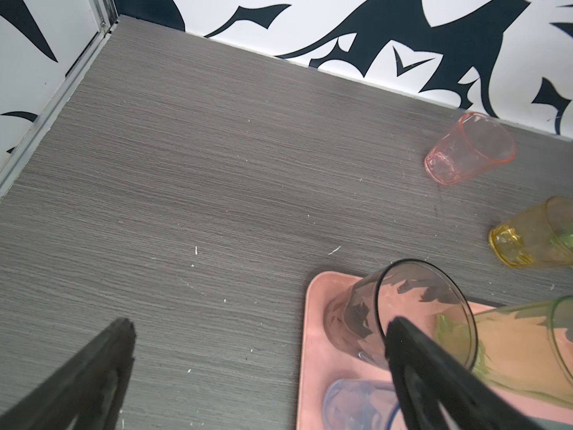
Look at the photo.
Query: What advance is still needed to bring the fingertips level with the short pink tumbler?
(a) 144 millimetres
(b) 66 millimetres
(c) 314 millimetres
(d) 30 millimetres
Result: (c)
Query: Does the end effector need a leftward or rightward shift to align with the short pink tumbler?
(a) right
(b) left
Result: (a)
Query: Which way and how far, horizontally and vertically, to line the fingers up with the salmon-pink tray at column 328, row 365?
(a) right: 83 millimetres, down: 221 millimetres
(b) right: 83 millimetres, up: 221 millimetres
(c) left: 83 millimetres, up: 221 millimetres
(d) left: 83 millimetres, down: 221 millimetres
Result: (a)
